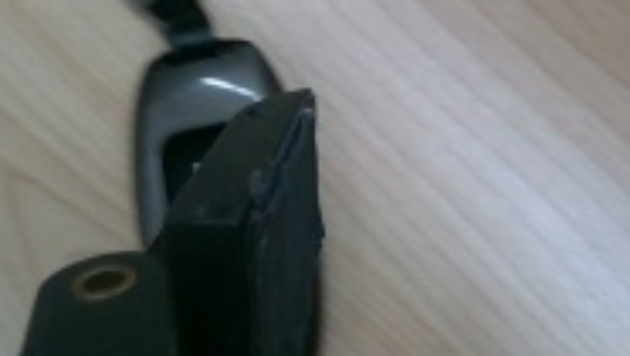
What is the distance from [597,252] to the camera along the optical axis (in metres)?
0.182

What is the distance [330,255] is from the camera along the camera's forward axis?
19.0cm

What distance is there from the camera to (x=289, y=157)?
0.088 m

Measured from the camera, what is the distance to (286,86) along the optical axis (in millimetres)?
202

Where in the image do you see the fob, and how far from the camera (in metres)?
(194,106), 0.182 metres

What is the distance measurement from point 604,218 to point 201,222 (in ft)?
0.461

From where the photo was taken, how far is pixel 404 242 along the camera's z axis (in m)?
0.189

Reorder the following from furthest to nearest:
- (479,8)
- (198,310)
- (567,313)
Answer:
(479,8)
(567,313)
(198,310)

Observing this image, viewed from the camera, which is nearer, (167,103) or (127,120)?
(167,103)

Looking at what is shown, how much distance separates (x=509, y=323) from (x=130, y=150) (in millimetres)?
107

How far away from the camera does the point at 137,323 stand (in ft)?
0.217

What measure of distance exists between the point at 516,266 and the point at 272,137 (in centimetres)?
11.4

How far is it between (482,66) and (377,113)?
3.2 cm

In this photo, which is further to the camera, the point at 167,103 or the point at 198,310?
the point at 167,103

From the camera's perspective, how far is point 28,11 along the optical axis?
21.5 cm

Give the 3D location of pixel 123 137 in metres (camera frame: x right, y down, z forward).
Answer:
(-0.049, -0.011, 0.203)

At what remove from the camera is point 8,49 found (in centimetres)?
21.3

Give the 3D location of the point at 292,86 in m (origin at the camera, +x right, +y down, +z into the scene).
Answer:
(-0.005, -0.025, 0.201)
